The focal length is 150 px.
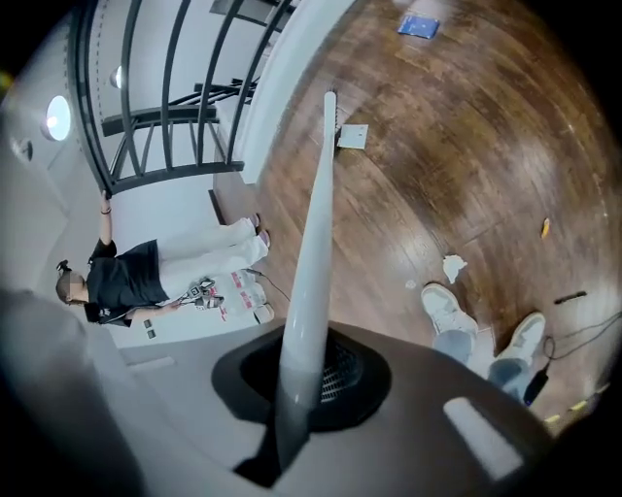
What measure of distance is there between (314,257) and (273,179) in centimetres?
88.3

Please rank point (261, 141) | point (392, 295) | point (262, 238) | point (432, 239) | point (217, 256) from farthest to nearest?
1. point (262, 238)
2. point (217, 256)
3. point (261, 141)
4. point (392, 295)
5. point (432, 239)

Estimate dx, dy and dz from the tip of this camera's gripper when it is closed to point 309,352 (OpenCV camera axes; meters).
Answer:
(0.008, 0.008, -0.035)

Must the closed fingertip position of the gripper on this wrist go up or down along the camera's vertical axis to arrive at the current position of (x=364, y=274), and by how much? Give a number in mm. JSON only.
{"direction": "down", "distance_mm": 68}

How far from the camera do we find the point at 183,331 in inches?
46.70

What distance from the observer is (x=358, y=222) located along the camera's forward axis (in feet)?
1.77

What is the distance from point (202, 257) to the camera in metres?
0.86

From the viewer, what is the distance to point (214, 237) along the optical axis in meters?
0.95

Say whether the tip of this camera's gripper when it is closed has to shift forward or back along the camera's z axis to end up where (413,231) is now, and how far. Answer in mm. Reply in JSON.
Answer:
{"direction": "forward", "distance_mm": 296}

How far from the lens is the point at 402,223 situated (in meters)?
0.42

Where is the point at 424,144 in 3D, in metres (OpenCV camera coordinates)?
(0.324, -0.285, 0.298)

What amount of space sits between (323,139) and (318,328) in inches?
26.06

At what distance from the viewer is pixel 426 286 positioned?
406 millimetres

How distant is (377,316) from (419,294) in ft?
0.76

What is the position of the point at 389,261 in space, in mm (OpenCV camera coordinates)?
(292, 59, 490)

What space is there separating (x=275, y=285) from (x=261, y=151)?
42.60 inches

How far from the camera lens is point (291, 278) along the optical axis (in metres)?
1.04

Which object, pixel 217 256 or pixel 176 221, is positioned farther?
pixel 176 221

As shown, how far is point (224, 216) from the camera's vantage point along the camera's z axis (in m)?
1.99

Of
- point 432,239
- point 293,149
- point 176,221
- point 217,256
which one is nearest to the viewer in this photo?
point 432,239

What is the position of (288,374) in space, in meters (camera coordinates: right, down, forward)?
(-0.011, 0.073, 0.066)

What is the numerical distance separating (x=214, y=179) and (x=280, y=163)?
1953mm

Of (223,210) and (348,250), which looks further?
(223,210)

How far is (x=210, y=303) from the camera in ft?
2.68

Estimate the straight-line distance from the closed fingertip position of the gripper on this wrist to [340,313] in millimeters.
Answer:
760

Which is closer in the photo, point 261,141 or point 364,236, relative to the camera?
point 364,236

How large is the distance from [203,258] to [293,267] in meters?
0.61
